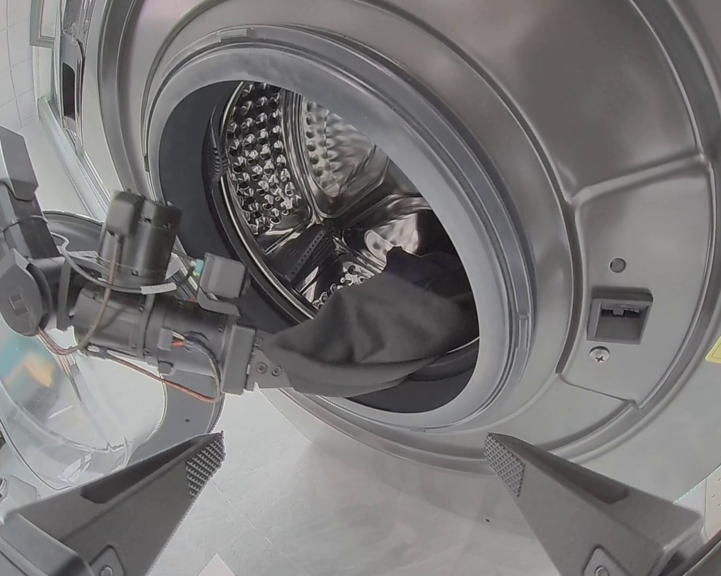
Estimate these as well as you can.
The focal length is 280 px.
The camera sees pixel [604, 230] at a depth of 7 cm.
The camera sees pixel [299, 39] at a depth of 7 cm.
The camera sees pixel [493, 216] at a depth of 9 cm.
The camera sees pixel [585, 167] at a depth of 6 cm.
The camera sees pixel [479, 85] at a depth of 7 cm.
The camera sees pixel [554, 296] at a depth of 10 cm.
